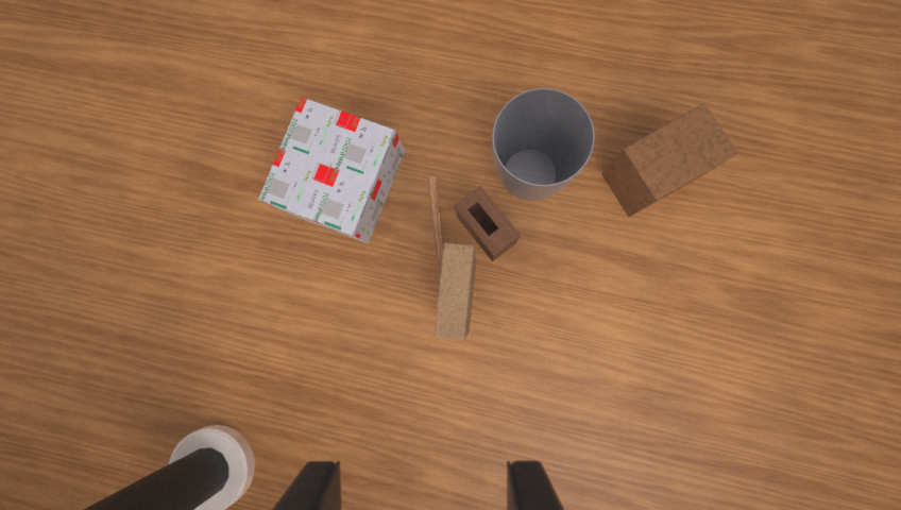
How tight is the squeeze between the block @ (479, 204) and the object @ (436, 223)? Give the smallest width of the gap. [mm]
20 millimeters
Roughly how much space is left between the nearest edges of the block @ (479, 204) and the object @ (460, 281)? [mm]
14 millimeters
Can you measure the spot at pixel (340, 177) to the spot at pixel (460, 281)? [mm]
186 millimeters
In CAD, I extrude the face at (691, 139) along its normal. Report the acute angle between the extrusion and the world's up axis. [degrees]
0°
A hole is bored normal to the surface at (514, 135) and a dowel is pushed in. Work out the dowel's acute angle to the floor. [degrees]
9°
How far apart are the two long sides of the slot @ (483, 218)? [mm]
13 millimeters
